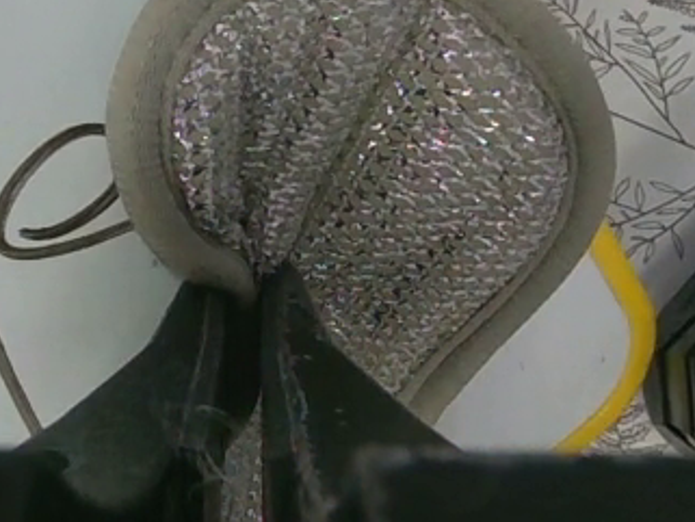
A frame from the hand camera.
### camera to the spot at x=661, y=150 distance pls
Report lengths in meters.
0.247

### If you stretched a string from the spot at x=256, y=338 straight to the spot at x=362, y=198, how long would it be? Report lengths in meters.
0.027

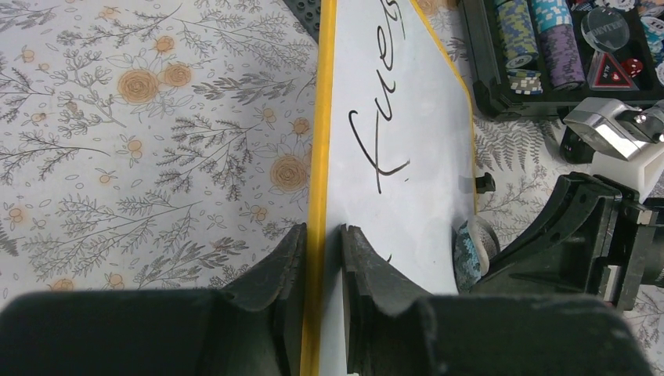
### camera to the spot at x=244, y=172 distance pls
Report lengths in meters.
0.349

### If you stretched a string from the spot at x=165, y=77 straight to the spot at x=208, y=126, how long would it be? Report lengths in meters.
0.071

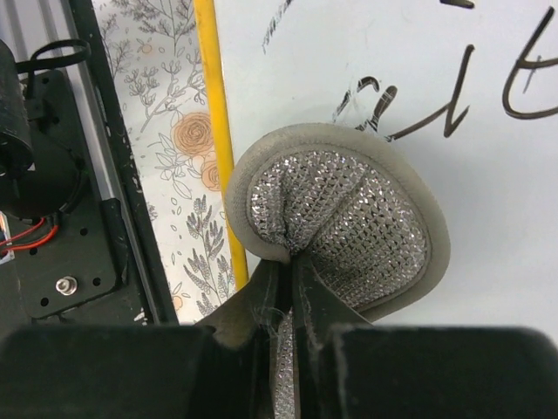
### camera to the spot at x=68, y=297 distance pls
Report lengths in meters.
0.276

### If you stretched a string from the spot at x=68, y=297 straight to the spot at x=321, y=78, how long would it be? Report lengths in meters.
0.249

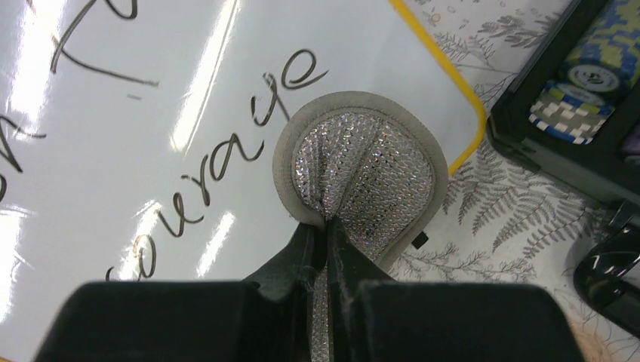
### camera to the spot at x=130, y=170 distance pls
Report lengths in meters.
0.195

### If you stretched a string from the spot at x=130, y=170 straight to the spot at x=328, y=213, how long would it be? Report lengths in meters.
0.136

